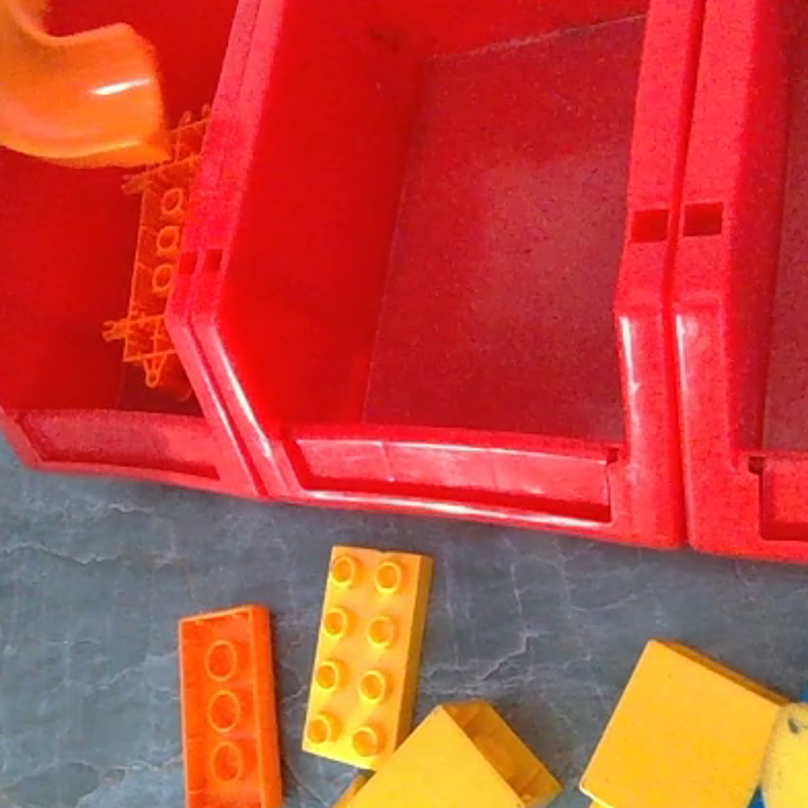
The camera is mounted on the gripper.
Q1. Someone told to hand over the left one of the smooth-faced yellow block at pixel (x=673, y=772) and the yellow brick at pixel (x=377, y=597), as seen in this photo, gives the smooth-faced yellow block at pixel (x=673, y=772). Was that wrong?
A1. yes

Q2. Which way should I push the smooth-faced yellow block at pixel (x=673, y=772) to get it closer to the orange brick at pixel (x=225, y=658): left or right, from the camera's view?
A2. left

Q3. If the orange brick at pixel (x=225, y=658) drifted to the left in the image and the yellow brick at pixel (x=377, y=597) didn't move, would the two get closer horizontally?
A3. no

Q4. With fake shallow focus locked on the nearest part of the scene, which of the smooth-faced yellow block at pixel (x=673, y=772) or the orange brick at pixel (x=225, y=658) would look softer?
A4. the orange brick

